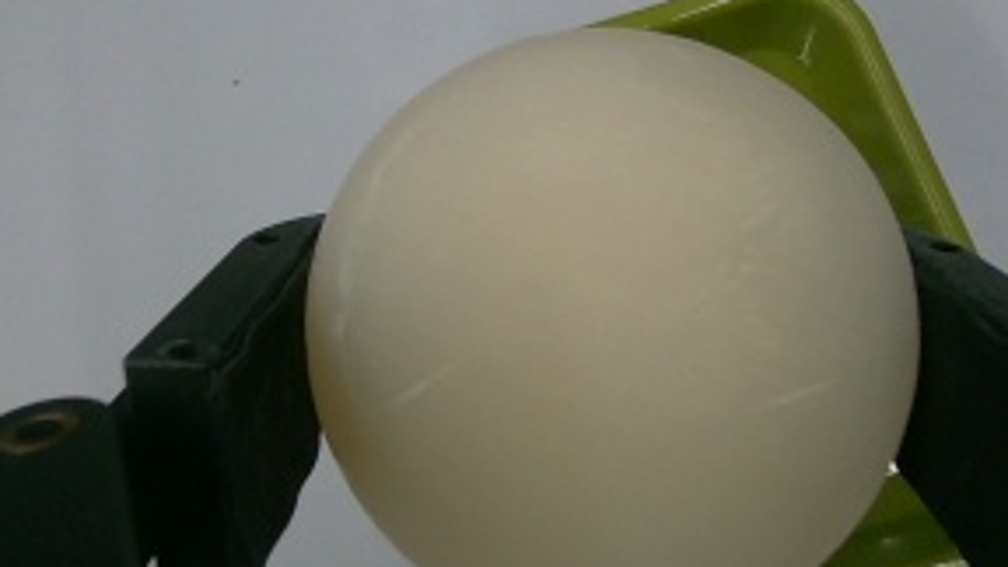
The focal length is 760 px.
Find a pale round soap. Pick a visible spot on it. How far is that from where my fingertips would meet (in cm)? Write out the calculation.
Where the fingertips would meet: pixel (576, 264), depth ≈ 11.2 cm
Pale round soap: pixel (614, 334), depth ≈ 7.4 cm
Forward = object depth − fingertip depth = 7.4 − 11.2 = -3.8 cm
Right of the fingertips ≈ 0.1 cm
Down from the fingertips ≈ 0.4 cm
Distance = √(forward² + right² + down²) = √((-3.8)² + 0.1² + 0.4²) = 3.8 cm
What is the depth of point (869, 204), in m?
0.080
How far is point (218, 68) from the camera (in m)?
0.216
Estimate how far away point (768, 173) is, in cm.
7.6
